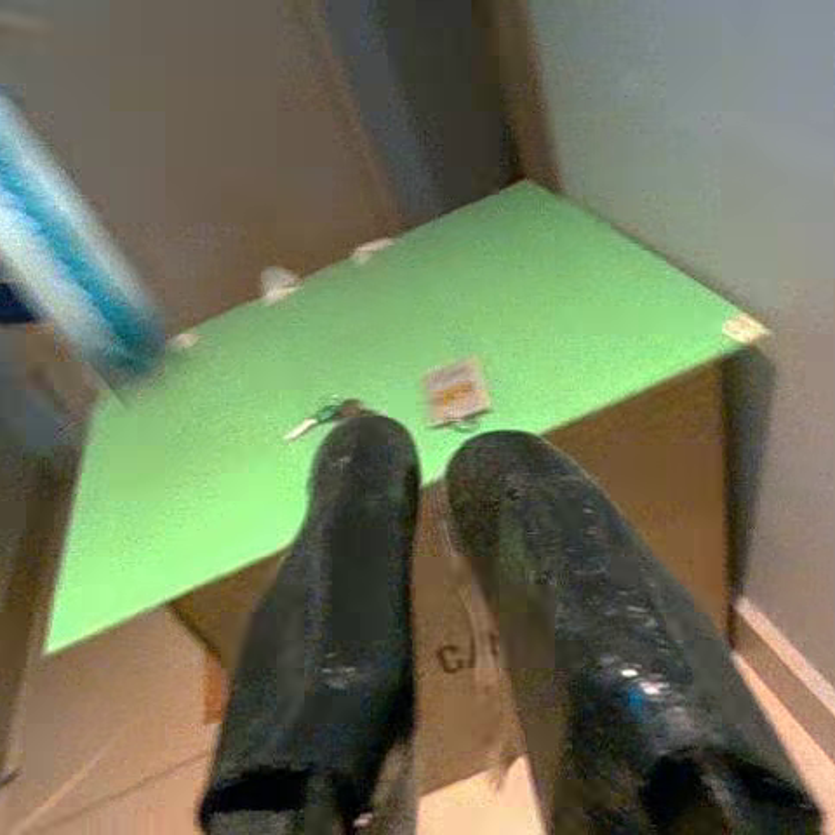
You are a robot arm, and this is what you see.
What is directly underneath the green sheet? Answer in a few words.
a brown cardboard box
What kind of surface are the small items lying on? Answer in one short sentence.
They are lying on a flat, bright green board or sheet.
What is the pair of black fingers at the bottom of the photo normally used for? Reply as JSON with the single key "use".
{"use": "gripping and picking up objects"}
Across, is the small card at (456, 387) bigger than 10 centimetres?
nope
